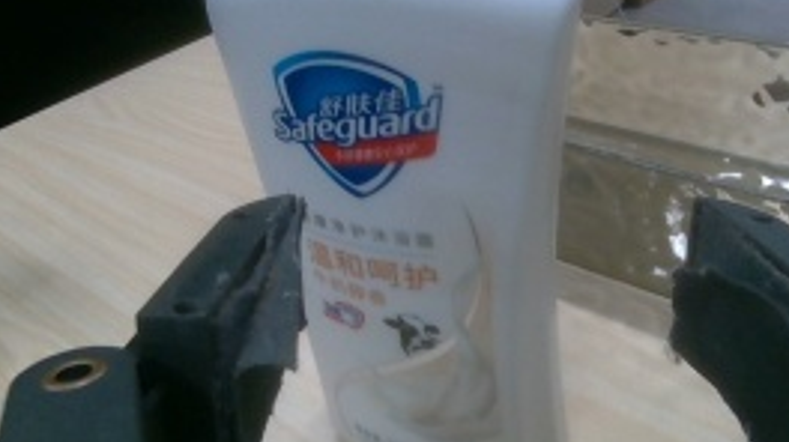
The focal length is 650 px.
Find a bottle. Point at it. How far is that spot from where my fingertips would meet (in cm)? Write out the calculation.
Where the fingertips would meet: pixel (483, 244), depth ≈ 11.2 cm
Bottle: pixel (404, 162), depth ≈ 16.4 cm
Ahead = object depth - fingertip depth = 16.4 - 11.2 = 5.2 cm
Right of the fingertips ≈ -1.6 cm
Down from the fingertips ≈ -1.7 cm
Straight-line distance = √(ahead² + right² + down²) = √(5.2² + (-1.6)² + (-1.7)²) = 5.7 cm
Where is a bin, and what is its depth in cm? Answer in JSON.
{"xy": [712, 117], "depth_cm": 41.4}
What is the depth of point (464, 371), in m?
0.205
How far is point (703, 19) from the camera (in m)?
2.167
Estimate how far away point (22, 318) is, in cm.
35.7
